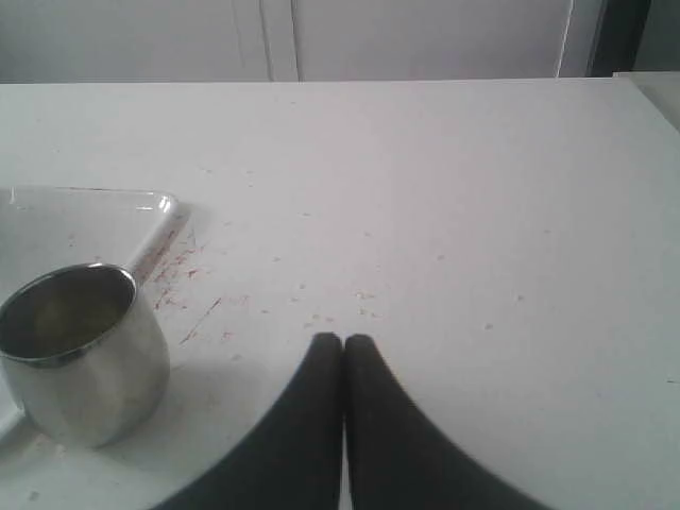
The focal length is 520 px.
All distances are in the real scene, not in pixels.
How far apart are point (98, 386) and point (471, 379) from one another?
20.9cm

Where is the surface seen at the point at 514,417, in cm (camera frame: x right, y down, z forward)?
(9.8, 10.3, 29.5)

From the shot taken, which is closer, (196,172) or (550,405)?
(550,405)

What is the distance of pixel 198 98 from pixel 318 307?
1.417 ft

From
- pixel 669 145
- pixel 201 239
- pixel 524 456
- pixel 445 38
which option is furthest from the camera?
pixel 445 38

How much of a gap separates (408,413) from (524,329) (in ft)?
0.95

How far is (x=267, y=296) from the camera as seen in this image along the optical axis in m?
0.37

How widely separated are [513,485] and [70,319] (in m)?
0.25

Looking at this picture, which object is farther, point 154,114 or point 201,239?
point 154,114

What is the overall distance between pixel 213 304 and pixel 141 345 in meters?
0.08

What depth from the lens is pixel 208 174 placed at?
1.689ft

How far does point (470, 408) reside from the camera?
0.30m

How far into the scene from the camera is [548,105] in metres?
0.62

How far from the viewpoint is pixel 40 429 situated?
28.4 centimetres

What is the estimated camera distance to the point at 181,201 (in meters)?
0.47

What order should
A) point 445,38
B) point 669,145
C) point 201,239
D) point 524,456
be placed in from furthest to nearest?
point 445,38 > point 669,145 > point 201,239 > point 524,456

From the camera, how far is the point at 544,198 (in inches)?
18.44

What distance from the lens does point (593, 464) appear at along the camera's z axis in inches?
10.62

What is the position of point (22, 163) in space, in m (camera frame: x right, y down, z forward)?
(-0.328, -0.072, 0.549)

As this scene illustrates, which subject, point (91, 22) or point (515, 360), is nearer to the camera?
point (515, 360)

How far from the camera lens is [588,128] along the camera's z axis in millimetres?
573

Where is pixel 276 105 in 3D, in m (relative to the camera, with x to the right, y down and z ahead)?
(-0.078, -0.158, 0.657)

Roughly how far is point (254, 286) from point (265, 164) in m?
0.19
